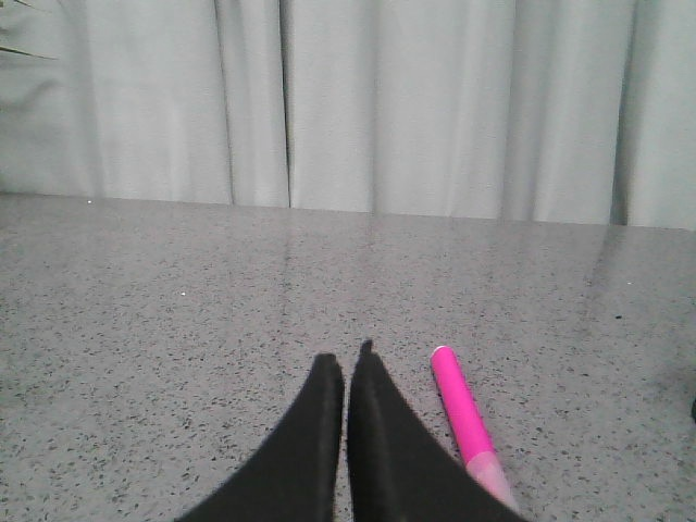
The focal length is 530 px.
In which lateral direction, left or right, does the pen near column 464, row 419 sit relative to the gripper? right
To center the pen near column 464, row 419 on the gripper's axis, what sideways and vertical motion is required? 2.3 in right and 4.1 in down
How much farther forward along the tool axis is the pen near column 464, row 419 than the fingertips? 4.7 in
